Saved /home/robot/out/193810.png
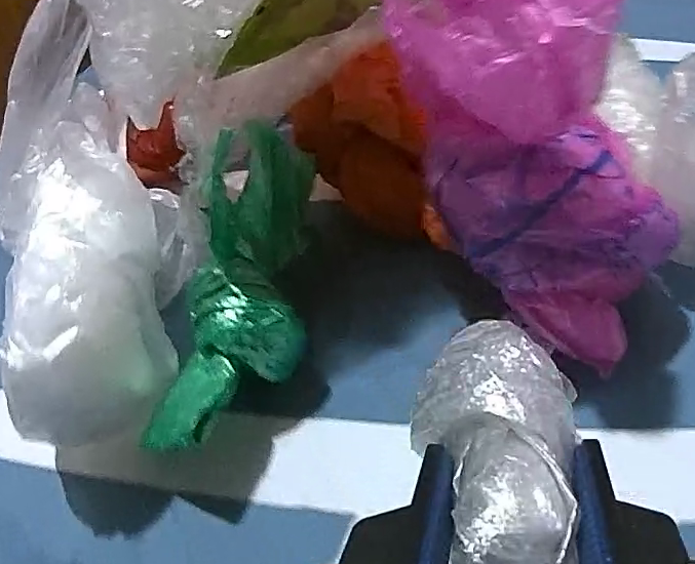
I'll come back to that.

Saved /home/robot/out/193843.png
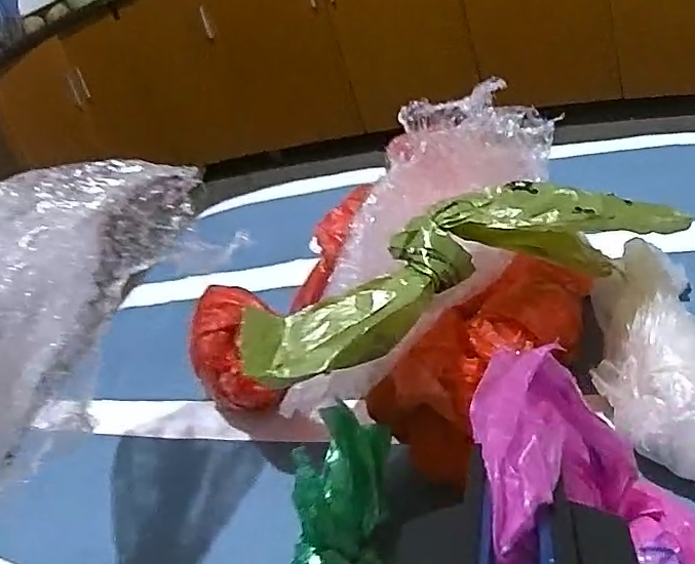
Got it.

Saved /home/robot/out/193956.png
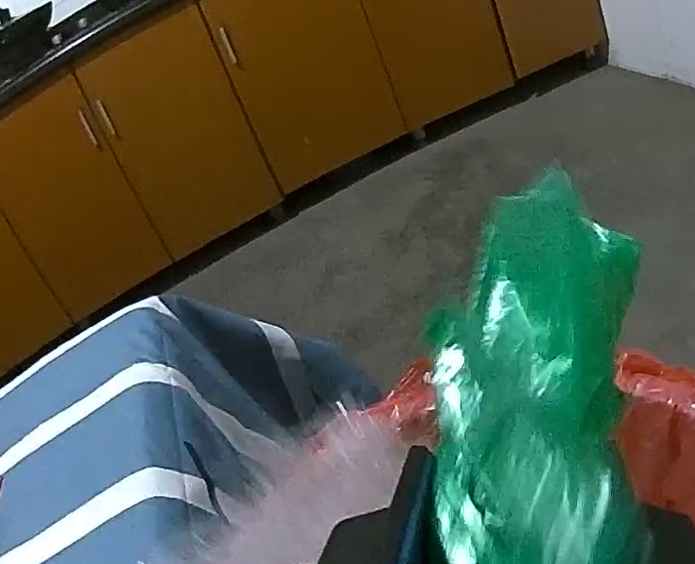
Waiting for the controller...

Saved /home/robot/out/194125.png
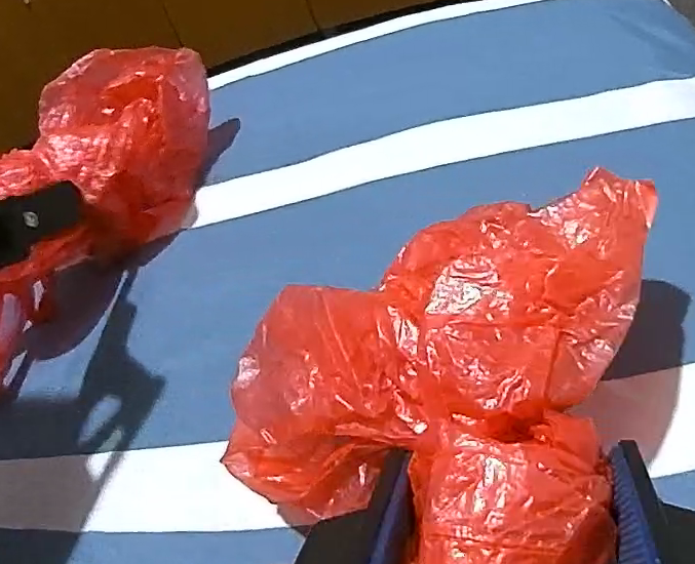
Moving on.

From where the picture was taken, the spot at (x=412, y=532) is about 9.8 cm away.
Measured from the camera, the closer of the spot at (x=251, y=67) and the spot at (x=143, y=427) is the spot at (x=143, y=427).
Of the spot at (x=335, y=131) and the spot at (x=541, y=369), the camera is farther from the spot at (x=335, y=131).
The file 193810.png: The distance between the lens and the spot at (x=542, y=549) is 8.6 cm.
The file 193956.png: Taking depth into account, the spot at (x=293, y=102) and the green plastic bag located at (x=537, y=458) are 176.4 cm apart.
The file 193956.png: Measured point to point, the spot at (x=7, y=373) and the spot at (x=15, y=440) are 157.8 cm apart.
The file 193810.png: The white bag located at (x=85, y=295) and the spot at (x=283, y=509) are 7.3 cm apart.
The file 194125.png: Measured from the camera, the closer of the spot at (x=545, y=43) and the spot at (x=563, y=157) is the spot at (x=563, y=157).
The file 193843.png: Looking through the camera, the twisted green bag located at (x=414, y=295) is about 21.2 cm away.
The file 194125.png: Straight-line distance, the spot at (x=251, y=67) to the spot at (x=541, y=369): 31.9 cm.
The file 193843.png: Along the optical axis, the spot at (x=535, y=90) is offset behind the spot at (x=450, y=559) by 154.1 cm.
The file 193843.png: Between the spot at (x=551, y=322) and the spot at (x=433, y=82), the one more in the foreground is the spot at (x=551, y=322).
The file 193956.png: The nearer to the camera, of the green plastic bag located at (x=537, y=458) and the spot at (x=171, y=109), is the green plastic bag located at (x=537, y=458).
